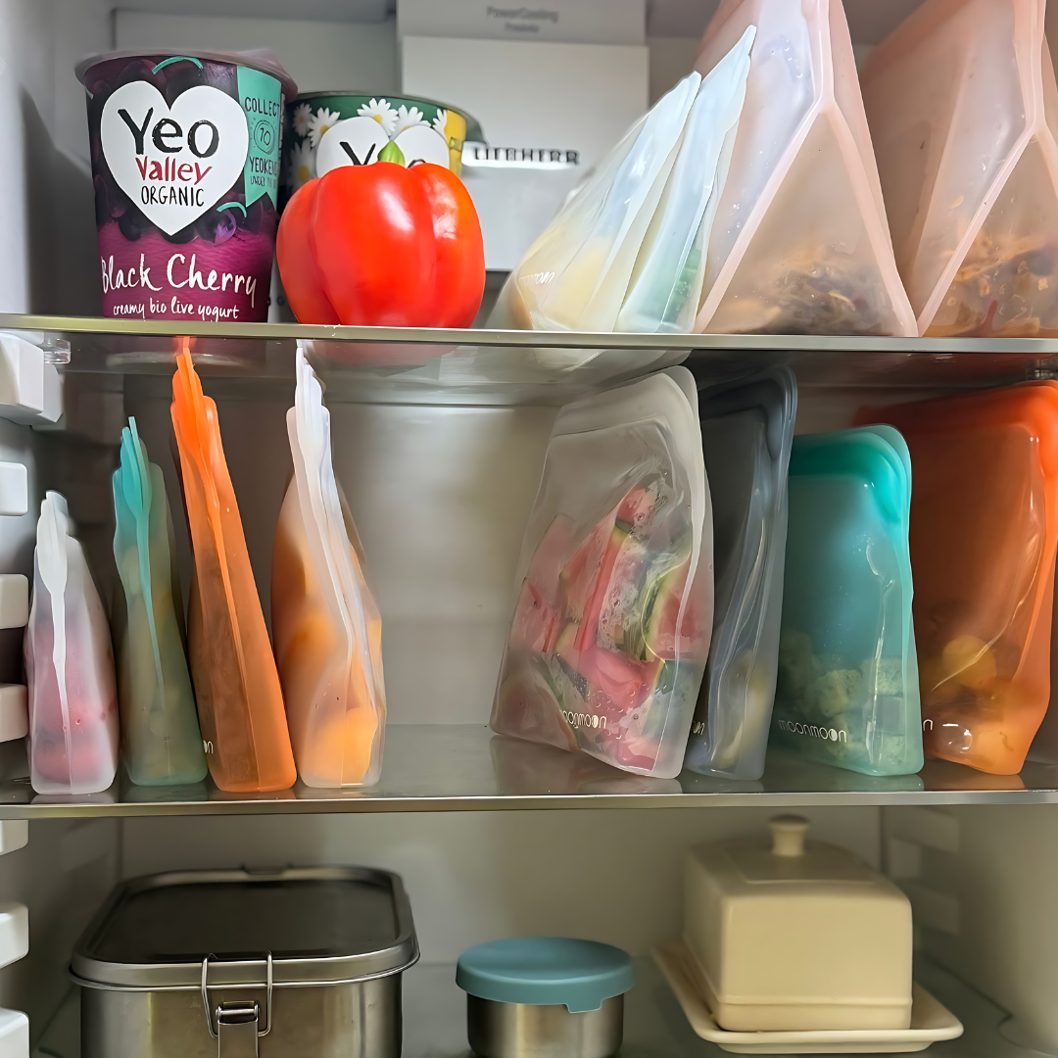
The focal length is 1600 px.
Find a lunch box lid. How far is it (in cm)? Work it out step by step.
Location: (248, 928)
Edges: (76, 943), (409, 918)
Span in pixels = √((409 - 76)² + (943 - 918)²) = 334 px
Real span ≈ 15.9 cm
Depth = focal length × real span / span in pixels = 1600 × 15.9 / 334 = 76.2 cm
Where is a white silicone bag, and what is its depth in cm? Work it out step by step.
Location: (615, 583)
Edges: (593, 754), (644, 380)
Span in pixels = √((644 - 593)² + (754 - 380)²) = 377 px
Real span ≈ 17.7 cm
Depth = focal length × real span / span in pixels = 1600 × 17.7 / 377 = 75.1 cm
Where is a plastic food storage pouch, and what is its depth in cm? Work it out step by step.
Location: (225, 610)
Edges: (184, 351), (254, 789)
Span in pixels = √((254 - 184)² + (789 - 351)²) = 444 px
Real span ≈ 18.8 cm
Depth = focal length × real span / span in pixels = 1600 × 18.8 / 444 = 67.7 cm
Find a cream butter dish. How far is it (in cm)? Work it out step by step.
Location: (804, 1042)
Edges: (677, 1000), (961, 1033)
Span in pixels = √((961 - 677)² + (1033 - 1000)²) = 286 px
Real span ≈ 13.6 cm
Depth = focal length × real span / span in pixels = 1600 × 13.6 / 286 = 76.1 cm
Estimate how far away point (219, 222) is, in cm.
71.0
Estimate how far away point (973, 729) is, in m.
0.737
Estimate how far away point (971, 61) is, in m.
0.728
